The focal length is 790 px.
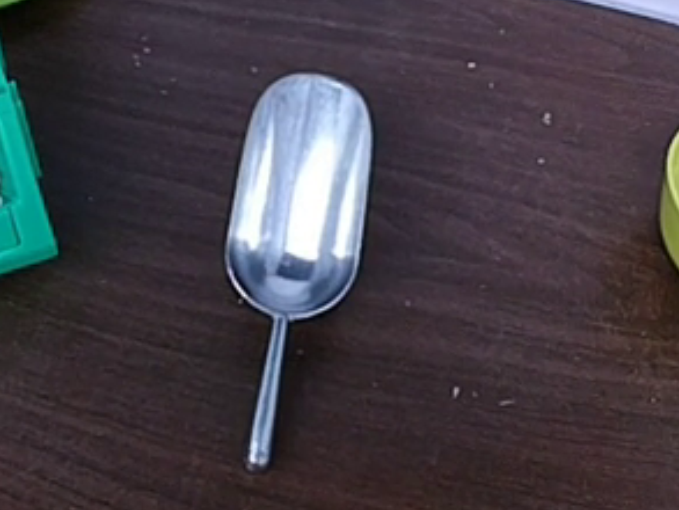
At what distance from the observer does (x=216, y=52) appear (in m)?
0.46

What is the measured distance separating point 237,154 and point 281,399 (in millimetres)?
144

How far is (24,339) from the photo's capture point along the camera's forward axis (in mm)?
341

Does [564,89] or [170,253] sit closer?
[170,253]

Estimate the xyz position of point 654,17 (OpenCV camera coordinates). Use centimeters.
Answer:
(23.0, -16.7, 52.0)

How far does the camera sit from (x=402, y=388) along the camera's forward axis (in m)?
0.34

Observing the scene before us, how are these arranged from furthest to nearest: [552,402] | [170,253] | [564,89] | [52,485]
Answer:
1. [564,89]
2. [170,253]
3. [552,402]
4. [52,485]

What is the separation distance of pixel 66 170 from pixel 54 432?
0.490 feet

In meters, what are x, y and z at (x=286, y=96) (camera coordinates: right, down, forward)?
(-0.024, -0.073, 0.355)

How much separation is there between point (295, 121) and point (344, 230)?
55mm

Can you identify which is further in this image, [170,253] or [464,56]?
[464,56]

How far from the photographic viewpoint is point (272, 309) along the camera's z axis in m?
0.33

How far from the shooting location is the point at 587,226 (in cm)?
40.4

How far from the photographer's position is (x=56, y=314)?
0.35 metres

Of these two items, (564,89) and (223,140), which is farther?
(564,89)

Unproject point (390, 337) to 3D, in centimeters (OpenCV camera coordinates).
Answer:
(2.3, 3.7, 35.8)

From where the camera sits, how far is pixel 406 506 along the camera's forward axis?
1.026ft

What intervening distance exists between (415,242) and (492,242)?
4.0 centimetres

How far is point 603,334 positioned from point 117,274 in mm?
235

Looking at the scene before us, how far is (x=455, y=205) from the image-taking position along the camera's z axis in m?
0.41

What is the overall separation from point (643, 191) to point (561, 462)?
17.2 cm

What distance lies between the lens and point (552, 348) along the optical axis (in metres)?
0.36

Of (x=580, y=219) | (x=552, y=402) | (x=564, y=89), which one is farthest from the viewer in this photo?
(x=564, y=89)
